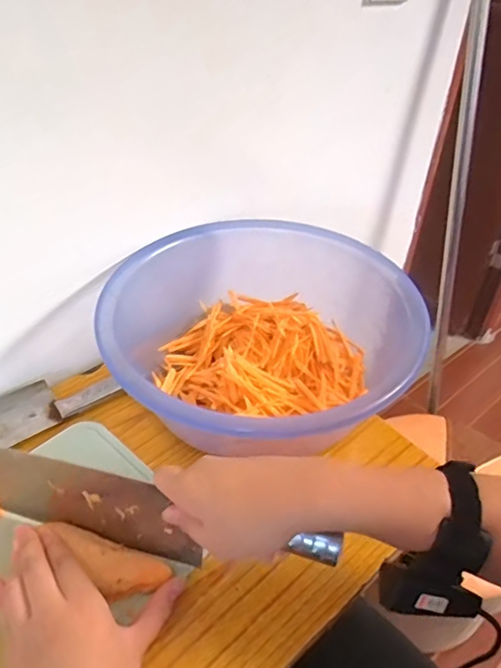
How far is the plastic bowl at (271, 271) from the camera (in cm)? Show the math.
Edge pixels: (95, 338), (432, 338)
True span ≈ 39.8 cm
Span in the image = 432 − 95 = 337 px
Focal length ≈ 510 px
Distance = focal length × true span / span in the image = 510 × 39.8 / 337 = 60.2 cm
